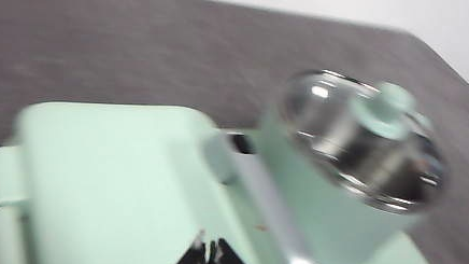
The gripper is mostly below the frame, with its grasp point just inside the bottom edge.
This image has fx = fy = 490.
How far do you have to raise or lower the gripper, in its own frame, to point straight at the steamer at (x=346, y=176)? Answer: down by 7.8 centimetres
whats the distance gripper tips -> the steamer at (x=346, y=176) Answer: about 25.1 centimetres
